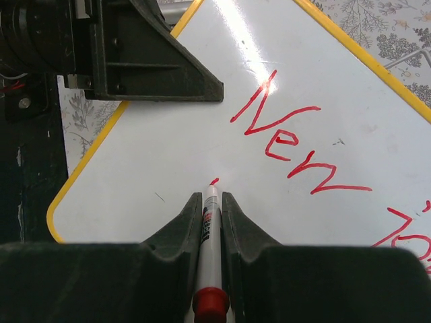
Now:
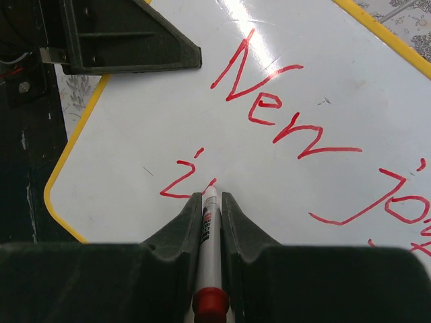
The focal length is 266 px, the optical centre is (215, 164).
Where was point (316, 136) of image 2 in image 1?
[329, 174]
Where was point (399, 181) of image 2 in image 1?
[405, 220]
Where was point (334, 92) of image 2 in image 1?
[348, 134]
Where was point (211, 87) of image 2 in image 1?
[231, 121]
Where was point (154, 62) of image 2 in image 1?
[178, 94]
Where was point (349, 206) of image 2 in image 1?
[359, 242]
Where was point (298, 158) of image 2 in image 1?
[311, 193]
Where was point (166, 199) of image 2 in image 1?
hidden
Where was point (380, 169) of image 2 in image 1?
[388, 208]
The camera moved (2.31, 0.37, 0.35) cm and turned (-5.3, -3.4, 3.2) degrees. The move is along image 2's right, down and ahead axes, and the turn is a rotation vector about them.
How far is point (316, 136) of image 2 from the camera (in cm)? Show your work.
Match in image 1: (329, 174)
Lens distortion: small
Without the rotation = (329, 174) rotated by (5.3, 3.4, -3.2) degrees = (348, 142)
Parallax in x = 348 − 316 = 32 px
Pixels from centre = 348 − 215 = 133 px
Depth = (focal length × move right − pixels from centre × move ahead) / parallax = (266 × 2.31 − 133 × 0.35) / 32 = (614.46 − 46.55) / 32 = 567.91 / 32 = 17.7 cm
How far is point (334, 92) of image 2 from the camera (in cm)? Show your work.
Match in image 1: (348, 134)
Lens distortion: small
Without the rotation = (348, 134) rotated by (5.3, 3.4, -3.2) degrees = (368, 99)
Parallax in x = 368 − 334 = 34 px
Pixels from centre = 368 − 215 = 153 px
Depth = (focal length × move right − pixels from centre × move ahead) / parallax = (266 × 2.31 − 153 × 0.35) / 34 = (614.46 − 53.55) / 34 = 560.91 / 34 = 16.5 cm
